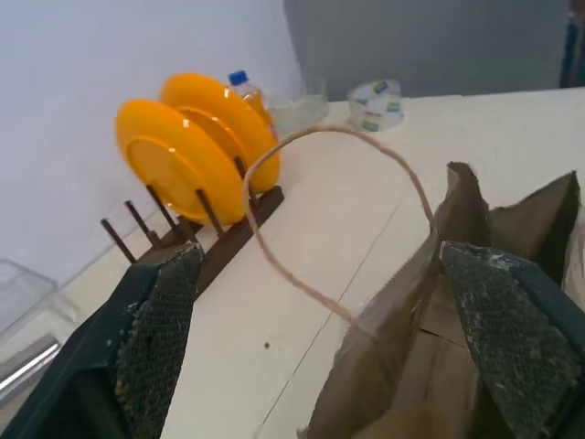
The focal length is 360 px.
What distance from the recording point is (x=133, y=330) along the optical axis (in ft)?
0.208

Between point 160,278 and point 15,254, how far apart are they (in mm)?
500

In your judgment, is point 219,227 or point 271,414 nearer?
point 271,414

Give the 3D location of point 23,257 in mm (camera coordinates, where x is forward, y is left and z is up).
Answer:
(461, 348, -48)

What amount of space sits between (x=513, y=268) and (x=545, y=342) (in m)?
0.016

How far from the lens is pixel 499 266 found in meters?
0.076

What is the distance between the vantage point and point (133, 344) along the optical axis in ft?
0.208

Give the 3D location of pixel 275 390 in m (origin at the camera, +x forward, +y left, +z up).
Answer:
(0.287, 0.014, -0.136)

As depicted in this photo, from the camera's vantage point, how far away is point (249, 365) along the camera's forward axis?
1.024 feet

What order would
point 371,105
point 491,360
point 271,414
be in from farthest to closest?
point 371,105, point 271,414, point 491,360

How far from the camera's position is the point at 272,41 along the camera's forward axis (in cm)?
78.2

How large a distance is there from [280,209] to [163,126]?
0.650 ft

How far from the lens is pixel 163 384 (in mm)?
74

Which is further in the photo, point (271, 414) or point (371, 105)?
point (371, 105)

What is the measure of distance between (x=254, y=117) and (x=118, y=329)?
1.212ft

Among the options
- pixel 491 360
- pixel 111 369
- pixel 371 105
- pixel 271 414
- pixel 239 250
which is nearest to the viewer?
pixel 111 369

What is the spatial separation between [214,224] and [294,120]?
1.099 ft

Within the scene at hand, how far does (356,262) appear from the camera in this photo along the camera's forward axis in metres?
0.375

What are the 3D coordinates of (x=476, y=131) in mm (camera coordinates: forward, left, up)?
(516, -265, 129)

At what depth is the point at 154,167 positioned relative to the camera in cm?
42.3

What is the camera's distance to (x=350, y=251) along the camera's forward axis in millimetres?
392

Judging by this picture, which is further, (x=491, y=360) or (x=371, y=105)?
(x=371, y=105)
